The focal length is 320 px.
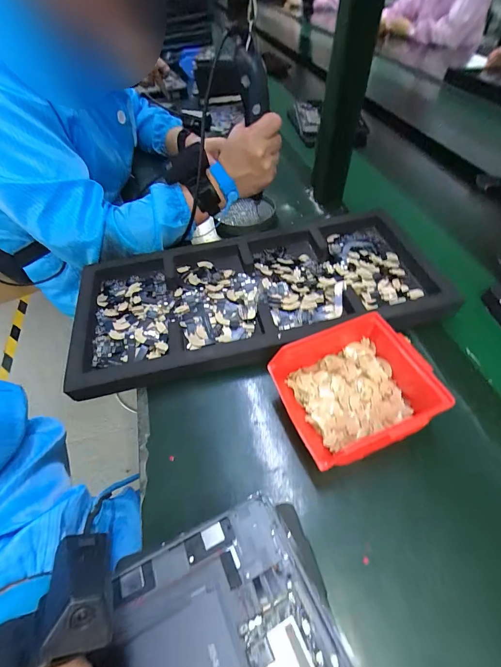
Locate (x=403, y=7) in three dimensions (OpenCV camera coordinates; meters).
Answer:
(0.651, -1.384, 1.348)

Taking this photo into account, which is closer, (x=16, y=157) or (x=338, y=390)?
(x=338, y=390)

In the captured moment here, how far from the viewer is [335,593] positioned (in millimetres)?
263

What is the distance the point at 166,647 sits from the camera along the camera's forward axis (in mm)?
221

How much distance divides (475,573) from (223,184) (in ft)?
1.782

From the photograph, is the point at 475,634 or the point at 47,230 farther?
the point at 47,230

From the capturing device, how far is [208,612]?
9.13 inches

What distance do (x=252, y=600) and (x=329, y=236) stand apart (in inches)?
18.21

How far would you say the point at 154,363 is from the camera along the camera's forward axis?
0.367 metres

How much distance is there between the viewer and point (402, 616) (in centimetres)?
25.2

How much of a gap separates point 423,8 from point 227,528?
194.6cm

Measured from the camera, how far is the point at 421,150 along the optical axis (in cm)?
82.7

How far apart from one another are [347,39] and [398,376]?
1.347 ft

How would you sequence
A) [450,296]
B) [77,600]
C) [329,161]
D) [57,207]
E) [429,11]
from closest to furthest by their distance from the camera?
1. [77,600]
2. [450,296]
3. [57,207]
4. [329,161]
5. [429,11]

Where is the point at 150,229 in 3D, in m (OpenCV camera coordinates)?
(-0.150, -0.156, 0.477)

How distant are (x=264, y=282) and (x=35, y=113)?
0.371 metres

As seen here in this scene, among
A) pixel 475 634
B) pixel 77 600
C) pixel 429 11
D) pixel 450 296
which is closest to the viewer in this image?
pixel 77 600

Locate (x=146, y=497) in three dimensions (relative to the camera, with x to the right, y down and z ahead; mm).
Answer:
(-101, 160, 308)

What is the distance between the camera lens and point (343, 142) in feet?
1.556

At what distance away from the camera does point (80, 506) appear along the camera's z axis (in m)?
0.258

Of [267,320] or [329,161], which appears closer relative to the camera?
[267,320]

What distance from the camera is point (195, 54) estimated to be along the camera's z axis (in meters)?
0.860

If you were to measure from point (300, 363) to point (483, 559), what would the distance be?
228 millimetres
